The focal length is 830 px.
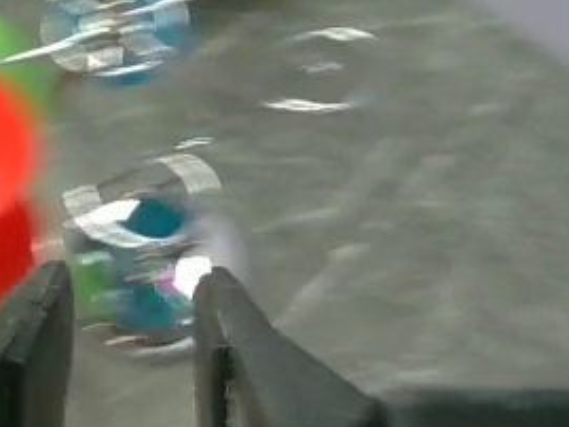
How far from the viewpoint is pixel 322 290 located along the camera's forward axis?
0.677 m

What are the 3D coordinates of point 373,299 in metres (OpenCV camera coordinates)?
(0.068, 0.067, 0.678)

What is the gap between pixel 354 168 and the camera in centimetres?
73.0

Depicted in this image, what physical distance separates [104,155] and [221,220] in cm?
12.1

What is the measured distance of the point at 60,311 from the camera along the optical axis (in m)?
0.138

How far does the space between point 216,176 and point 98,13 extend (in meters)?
0.345

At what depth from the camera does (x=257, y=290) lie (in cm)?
67.3

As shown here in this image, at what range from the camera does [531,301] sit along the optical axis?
0.689m

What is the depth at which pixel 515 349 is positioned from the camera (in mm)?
669

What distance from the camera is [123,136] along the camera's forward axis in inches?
28.58

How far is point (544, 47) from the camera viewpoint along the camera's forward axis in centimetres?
80.1

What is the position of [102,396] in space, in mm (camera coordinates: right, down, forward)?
(-138, 139, 624)

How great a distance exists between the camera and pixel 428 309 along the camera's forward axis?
2.225ft

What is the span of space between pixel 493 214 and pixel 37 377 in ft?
2.108

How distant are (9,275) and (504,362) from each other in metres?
0.398

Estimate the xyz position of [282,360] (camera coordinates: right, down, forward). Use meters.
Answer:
(-0.001, 0.017, 0.099)

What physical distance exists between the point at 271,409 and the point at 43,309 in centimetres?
5.0

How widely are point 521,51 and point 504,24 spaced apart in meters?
0.034
